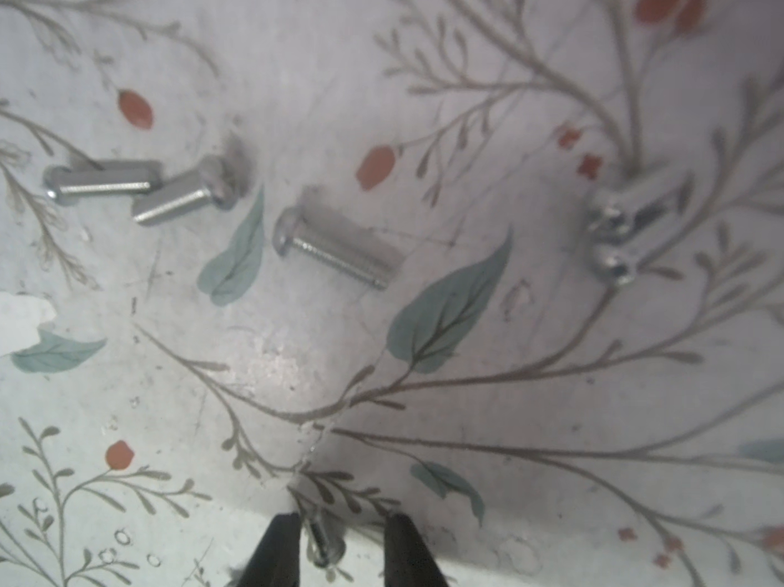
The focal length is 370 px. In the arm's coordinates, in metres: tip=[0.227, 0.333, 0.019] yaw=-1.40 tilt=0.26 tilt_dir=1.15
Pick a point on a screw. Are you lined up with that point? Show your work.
Screw: at (206, 185)
Spot straight below the gripper: (347, 516)
Gap right in the image ≈ -0.027 m
Gap up in the image ≈ 0.080 m
Image right, in the arm's axes = (cos(yaw), sin(yaw)) = (cos(-1.40), sin(-1.40)) = (0.170, -0.985)
Image up, in the arm's axes = (-sin(yaw), cos(yaw)) = (0.985, 0.170)
Move = gap right × image right + gap up × image up = -0.027 × (0.170, -0.985) + 0.080 × (0.985, 0.170) = (0.074, 0.040) m
Target = tip + move = (0.227, 0.333) + (0.074, 0.040) = (0.301, 0.373) m
Length of the move = √(0.074² + 0.040²) = 0.084 m
Lined up (within 0.02 m)? 0.084 ≥ 0.02, so no
